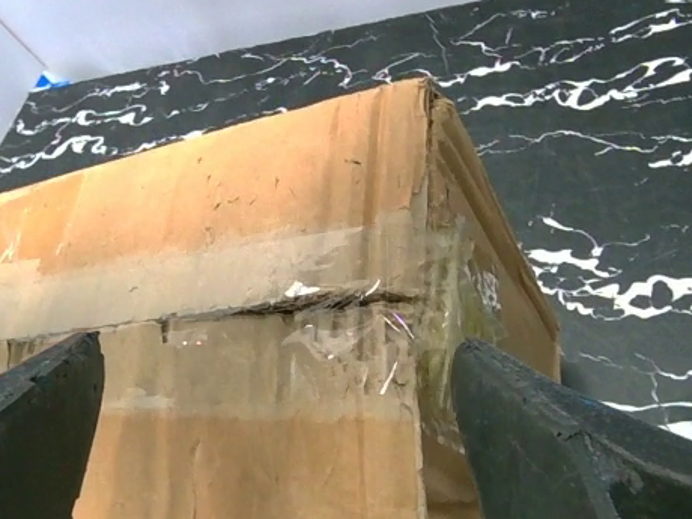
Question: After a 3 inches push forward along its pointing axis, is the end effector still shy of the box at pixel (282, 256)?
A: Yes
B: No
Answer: B

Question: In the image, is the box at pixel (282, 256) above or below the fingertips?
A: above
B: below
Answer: A

